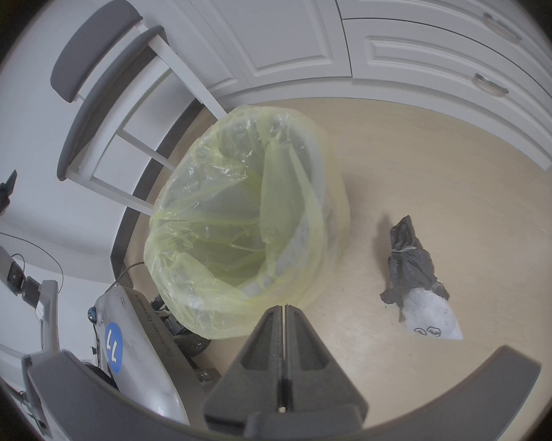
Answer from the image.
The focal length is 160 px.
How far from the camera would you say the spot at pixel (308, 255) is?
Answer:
104 mm from the camera.
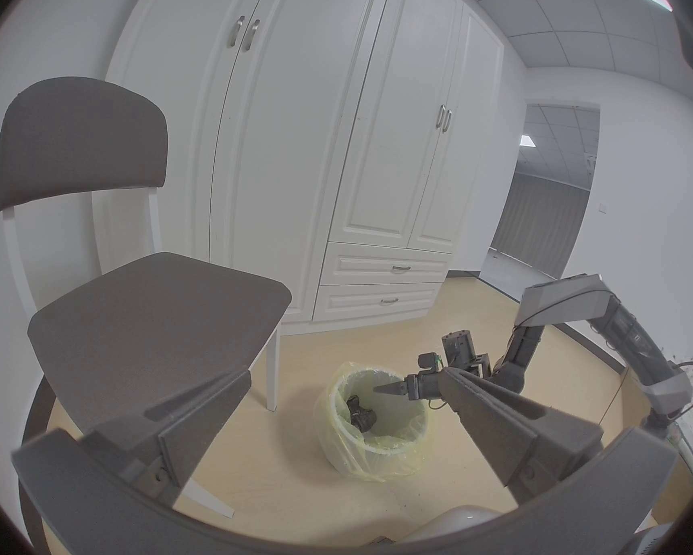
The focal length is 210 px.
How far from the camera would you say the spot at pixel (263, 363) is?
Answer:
732 mm from the camera.
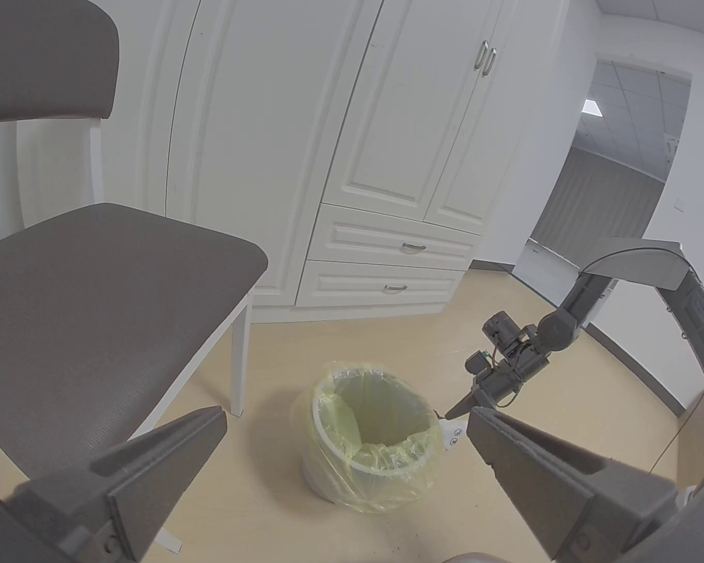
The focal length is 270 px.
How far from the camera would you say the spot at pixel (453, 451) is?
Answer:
656 mm from the camera.
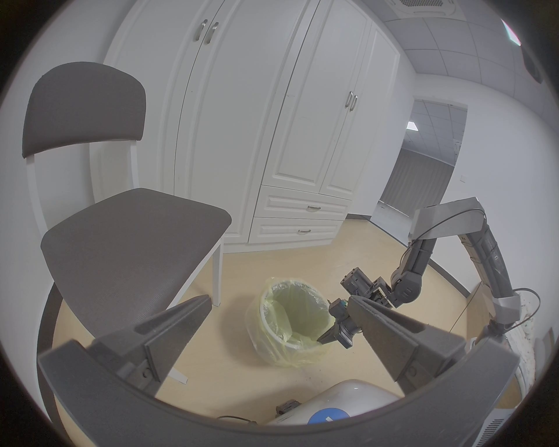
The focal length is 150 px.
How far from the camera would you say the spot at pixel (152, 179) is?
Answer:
495 mm from the camera.
